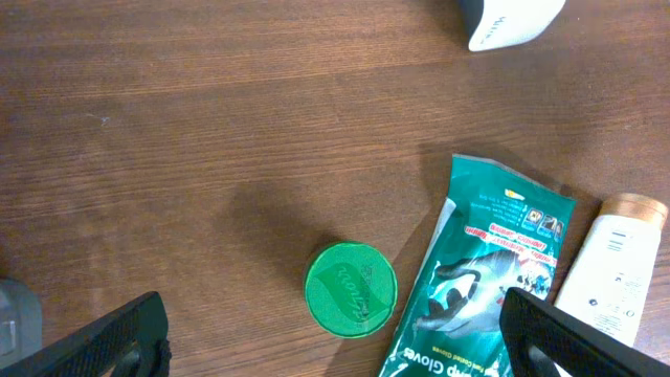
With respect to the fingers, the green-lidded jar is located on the right.
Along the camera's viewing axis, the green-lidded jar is 24.4 cm out.
